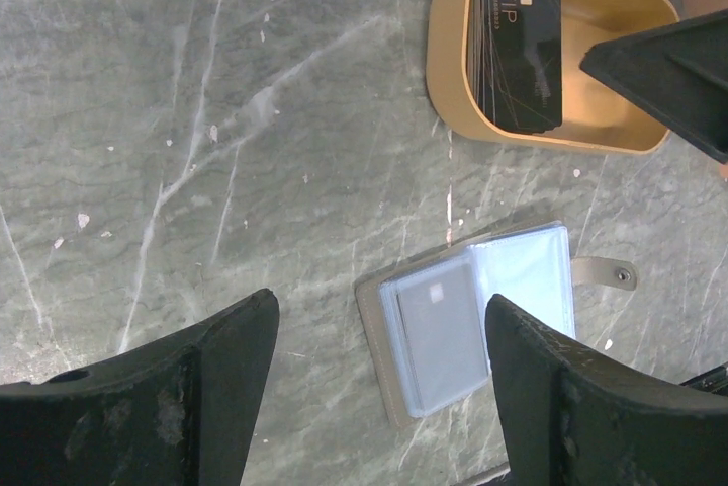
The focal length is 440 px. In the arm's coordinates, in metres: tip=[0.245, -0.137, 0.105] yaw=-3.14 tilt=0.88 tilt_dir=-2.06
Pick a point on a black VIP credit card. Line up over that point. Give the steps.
Black VIP credit card: pixel (514, 29)
Spot straight below the gripper: (295, 254)
Error right in the image ≈ 0.115 m
Error up in the image ≈ 0.126 m
Image right, in the arm's axes = (cos(yaw), sin(yaw)) = (cos(-3.14), sin(-3.14)) = (-1.000, -0.002)
Image up, in the arm's axes = (-sin(yaw), cos(yaw)) = (0.002, -1.000)
Move = error right * image right + error up * image up = 0.115 * (-1.000, -0.002) + 0.126 * (0.002, -1.000) = (-0.115, -0.126) m
Goal = tip + move = (0.245, -0.137) + (-0.115, -0.126) = (0.130, -0.263) m
Distance to move = sqrt((-0.115)^2 + (-0.126)^2) = 0.171 m
Lined up before the move (within 0.02 m)? 0.171 >= 0.02, so no
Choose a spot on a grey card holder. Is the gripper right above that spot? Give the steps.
Grey card holder: pixel (422, 303)
Spot straight below the gripper: (295, 254)
Error right in the image ≈ 0.073 m
Error up in the image ≈ -0.032 m
Image right, in the arm's axes = (cos(yaw), sin(yaw)) = (cos(-3.14), sin(-3.14)) = (-1.000, -0.002)
Image up, in the arm's axes = (-sin(yaw), cos(yaw)) = (0.002, -1.000)
Move = error right * image right + error up * image up = 0.073 * (-1.000, -0.002) + (-0.032) * (0.002, -1.000) = (-0.073, 0.032) m
Goal = tip + move = (0.245, -0.137) + (-0.073, 0.032) = (0.172, -0.105) m
Distance to move = sqrt((-0.073)^2 + 0.032^2) = 0.080 m
Lined up (within 0.02 m)? 0.080 >= 0.02, so no
